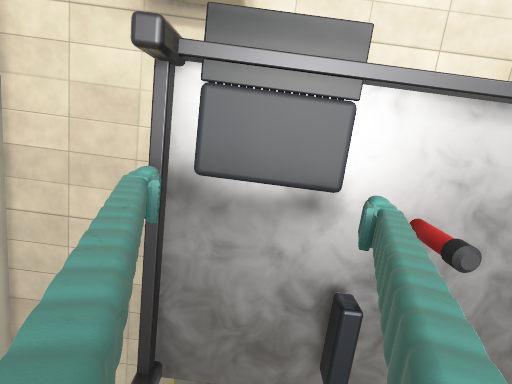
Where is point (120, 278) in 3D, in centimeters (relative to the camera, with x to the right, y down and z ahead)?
(-4.7, 3.0, 10.7)

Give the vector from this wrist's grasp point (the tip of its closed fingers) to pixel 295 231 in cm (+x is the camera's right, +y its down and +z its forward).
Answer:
(5.3, 4.6, 15.2)

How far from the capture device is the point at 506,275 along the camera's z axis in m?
0.461

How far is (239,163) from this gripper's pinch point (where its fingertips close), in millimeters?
114

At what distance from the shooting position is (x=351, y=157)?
43.1 cm

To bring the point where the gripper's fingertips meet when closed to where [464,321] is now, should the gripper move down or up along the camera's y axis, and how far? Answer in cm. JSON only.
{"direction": "down", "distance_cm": 3.2}

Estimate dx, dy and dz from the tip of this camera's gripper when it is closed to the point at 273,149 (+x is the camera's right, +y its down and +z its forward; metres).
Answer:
(0.018, -0.067, 0.095)

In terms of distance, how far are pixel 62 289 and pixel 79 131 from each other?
147.1cm

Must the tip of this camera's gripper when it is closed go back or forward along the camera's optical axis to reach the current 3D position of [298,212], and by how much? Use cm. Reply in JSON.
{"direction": "forward", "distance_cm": 14.6}

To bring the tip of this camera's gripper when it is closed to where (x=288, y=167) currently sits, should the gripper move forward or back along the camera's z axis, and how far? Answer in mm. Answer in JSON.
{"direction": "forward", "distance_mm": 100}

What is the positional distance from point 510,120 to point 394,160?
15.8 cm

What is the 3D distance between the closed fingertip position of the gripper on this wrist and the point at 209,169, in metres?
0.128

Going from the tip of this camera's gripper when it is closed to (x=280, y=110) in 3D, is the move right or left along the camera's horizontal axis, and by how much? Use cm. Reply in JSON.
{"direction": "right", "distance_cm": 2.6}

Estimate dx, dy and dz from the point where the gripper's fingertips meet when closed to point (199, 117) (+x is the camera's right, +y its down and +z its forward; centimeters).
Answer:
(-7.7, -10.7, 9.2)

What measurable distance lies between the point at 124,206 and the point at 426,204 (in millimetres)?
411

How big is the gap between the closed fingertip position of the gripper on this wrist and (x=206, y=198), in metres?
0.163

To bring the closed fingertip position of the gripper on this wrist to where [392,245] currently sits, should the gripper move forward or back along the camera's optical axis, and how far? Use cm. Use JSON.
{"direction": "back", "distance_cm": 12.6}

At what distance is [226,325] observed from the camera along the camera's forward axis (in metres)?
0.489

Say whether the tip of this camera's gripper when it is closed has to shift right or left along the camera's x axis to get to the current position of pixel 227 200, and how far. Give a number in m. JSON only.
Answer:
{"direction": "left", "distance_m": 0.046}

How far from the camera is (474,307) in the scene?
473 mm
